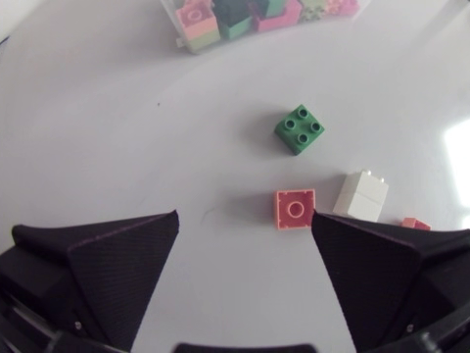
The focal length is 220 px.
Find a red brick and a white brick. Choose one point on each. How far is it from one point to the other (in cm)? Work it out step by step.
Red brick: pixel (294, 208), depth ≈ 17.4 cm
White brick: pixel (361, 200), depth ≈ 16.2 cm
Offset across the image ≈ 5.6 cm
Depth offset = 17.4 − 16.2 = 1.2 cm
Total distance = √(offset across the image² + depth offset²) = √(5.6² + 1.2²) = 5.7 cm
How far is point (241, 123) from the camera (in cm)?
20.4
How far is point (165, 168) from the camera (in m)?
0.198
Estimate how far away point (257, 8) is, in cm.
17.3
